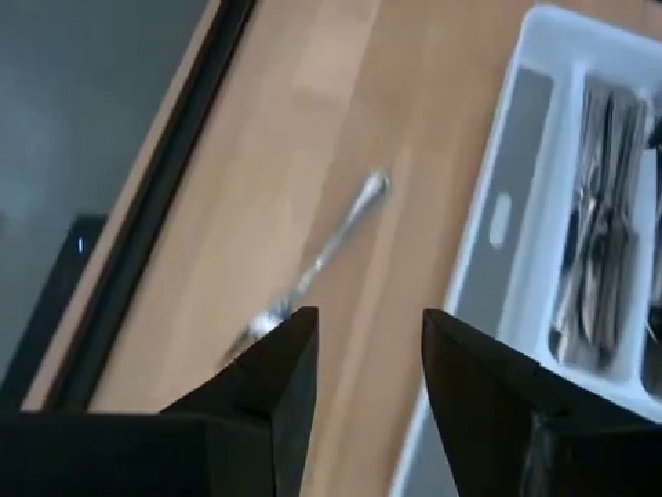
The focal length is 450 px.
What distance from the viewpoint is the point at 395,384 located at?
0.30 m

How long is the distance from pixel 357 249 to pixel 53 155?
1.22 meters

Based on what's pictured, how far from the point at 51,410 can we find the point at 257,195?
0.618ft

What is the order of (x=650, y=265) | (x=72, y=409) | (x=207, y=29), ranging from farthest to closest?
(x=207, y=29) > (x=650, y=265) > (x=72, y=409)

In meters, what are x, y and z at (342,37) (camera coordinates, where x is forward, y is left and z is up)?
(0.377, -0.009, 0.177)

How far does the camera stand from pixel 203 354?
0.949 ft

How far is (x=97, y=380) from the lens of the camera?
0.903ft

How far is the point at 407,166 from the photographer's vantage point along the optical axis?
0.35 m

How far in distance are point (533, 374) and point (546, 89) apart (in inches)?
14.79

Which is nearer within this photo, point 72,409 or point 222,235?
point 72,409

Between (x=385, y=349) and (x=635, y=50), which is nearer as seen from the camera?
(x=385, y=349)

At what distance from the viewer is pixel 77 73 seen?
51.03 inches

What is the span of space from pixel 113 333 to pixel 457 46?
354 mm

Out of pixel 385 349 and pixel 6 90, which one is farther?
pixel 6 90

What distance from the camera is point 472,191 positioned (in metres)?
0.35

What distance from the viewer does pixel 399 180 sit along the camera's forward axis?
1.127 feet

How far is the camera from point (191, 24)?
4.548 feet

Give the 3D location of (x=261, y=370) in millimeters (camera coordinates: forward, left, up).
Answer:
(72, 11, -20)

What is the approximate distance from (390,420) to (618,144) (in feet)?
0.91

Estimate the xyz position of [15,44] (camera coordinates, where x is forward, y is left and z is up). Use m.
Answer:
(1.303, 0.947, 0.611)

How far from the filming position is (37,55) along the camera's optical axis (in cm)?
129.9

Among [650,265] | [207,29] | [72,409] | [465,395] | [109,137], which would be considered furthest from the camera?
[109,137]

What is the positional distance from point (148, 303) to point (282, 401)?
0.843 feet
